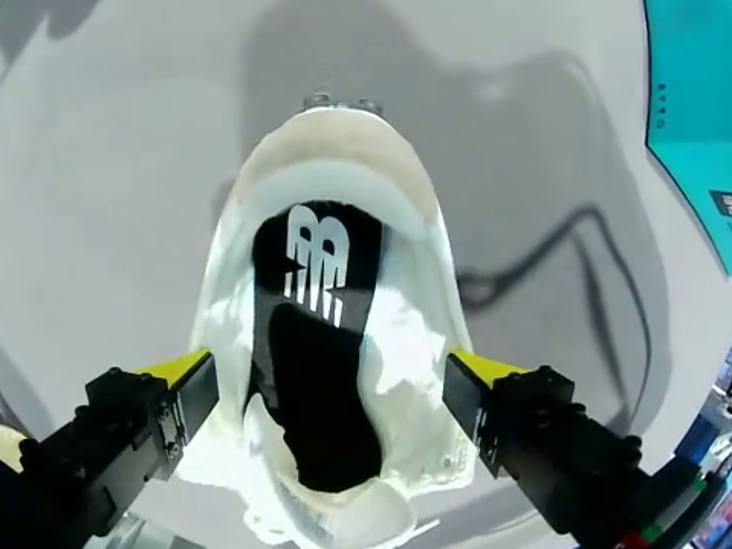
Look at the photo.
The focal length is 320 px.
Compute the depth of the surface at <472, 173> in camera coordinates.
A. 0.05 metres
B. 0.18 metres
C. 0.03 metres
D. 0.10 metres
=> B
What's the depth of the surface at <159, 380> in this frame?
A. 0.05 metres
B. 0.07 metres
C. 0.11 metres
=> B
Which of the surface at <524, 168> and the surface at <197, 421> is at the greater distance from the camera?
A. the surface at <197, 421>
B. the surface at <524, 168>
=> B
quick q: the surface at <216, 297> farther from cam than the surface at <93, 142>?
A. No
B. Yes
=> A
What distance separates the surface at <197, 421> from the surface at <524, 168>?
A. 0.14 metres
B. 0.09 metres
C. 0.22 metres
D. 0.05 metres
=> C
